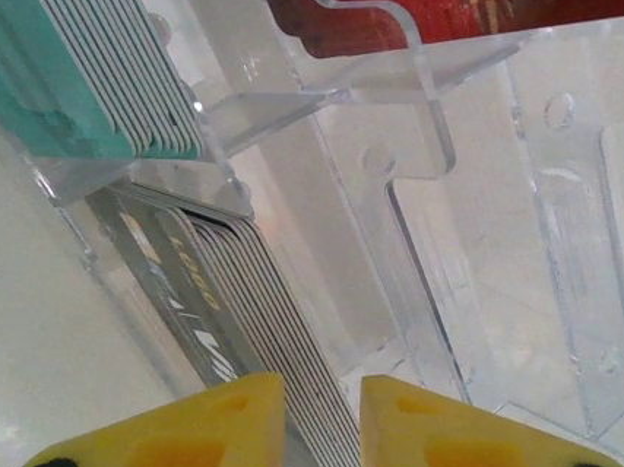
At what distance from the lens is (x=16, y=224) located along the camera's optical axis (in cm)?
12.5

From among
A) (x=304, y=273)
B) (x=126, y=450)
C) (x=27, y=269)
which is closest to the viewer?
(x=126, y=450)

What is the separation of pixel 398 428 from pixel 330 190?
0.082 meters

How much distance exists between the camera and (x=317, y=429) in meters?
0.104

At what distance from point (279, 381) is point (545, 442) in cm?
3.8

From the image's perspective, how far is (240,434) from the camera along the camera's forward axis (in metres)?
0.072

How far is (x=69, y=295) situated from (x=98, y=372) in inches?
0.88

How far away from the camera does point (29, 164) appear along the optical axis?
123mm

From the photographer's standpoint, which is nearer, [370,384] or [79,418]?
[370,384]

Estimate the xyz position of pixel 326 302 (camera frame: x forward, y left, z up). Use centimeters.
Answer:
(15.8, -0.4, -1.9)

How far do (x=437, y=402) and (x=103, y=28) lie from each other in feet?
0.226

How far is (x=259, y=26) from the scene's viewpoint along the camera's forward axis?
12.8 cm

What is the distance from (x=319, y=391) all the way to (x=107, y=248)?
64 millimetres

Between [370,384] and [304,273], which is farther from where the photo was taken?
[304,273]

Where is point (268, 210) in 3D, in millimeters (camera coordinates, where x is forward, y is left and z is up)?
(142, 11, 6)

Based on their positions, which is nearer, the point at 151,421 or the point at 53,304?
the point at 151,421

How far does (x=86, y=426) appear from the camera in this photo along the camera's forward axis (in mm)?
147

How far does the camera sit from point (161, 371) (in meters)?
0.152

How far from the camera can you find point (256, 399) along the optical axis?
81 millimetres

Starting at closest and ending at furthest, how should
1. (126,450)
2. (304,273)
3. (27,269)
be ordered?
1. (126,450)
2. (27,269)
3. (304,273)

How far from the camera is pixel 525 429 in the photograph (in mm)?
73

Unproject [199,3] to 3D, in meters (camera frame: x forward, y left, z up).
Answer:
(0.123, 0.025, 0.050)

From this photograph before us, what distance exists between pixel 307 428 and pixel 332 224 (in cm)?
6.0
